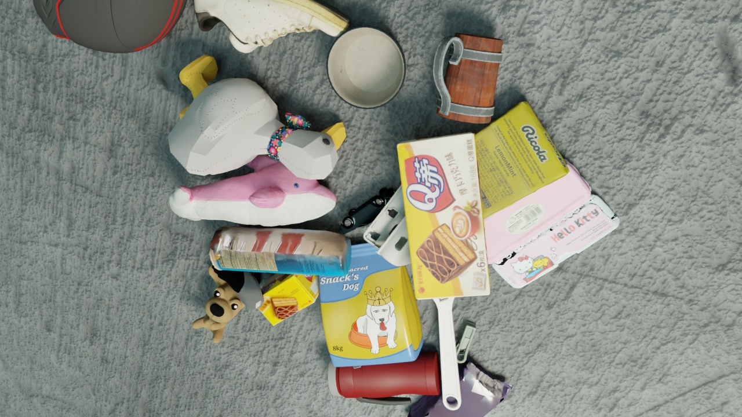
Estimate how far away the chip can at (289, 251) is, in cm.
89.6
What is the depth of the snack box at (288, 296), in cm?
95.8
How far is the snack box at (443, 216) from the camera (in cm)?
76.9
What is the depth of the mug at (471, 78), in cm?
73.3
